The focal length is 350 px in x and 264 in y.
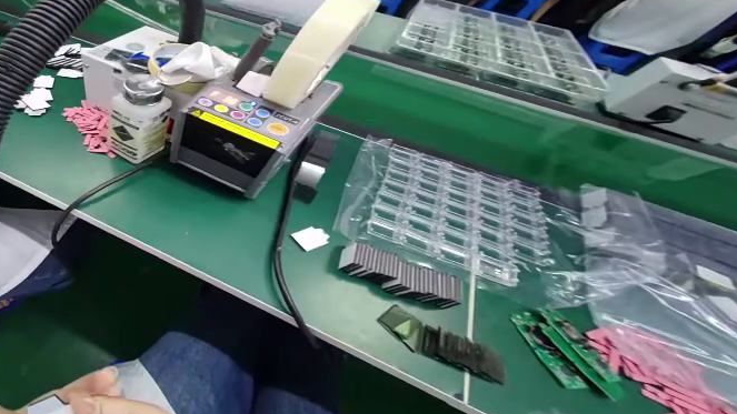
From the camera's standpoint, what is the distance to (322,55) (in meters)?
0.26

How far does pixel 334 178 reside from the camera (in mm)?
473

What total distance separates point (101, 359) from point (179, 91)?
92.0cm

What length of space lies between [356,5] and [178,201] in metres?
0.27

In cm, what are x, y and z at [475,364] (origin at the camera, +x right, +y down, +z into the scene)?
(7.3, 17.1, 40.6)

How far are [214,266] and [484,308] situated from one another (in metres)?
0.26

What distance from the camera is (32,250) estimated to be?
353mm

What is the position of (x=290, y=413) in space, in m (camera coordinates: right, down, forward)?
(-0.088, 0.328, 0.477)

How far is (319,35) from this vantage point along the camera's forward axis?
9.97 inches

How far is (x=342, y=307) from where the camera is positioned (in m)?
0.37

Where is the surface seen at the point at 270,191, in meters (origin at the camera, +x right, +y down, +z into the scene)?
(-0.096, -0.021, 0.415)

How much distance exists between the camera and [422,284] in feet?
1.32

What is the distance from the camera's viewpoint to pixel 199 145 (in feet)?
1.04

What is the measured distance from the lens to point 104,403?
172 mm

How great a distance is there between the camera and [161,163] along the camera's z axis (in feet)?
1.16
